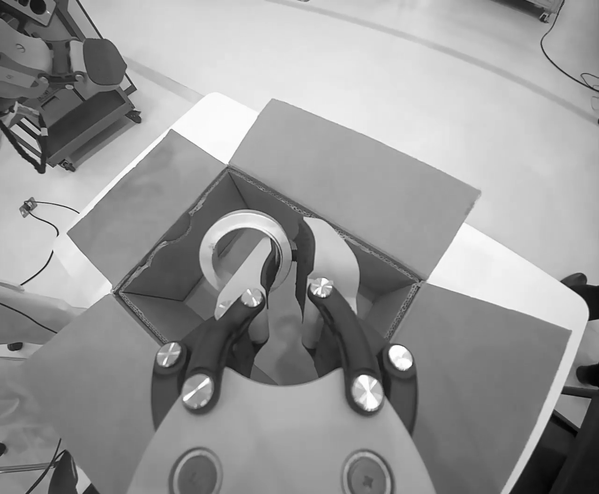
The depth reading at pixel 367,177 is 272 mm.
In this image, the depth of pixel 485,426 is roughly 157 mm.
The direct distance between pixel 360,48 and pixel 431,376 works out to 2016 mm.
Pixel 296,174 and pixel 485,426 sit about 308 mm from each other.
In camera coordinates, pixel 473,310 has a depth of 205 mm.
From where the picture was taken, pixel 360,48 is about 1515 mm away.
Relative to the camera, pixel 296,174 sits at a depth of 294 mm.
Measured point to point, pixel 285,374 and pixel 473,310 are 286 mm apart.
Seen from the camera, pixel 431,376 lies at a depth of 195 mm.
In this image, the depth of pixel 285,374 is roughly 359 mm.
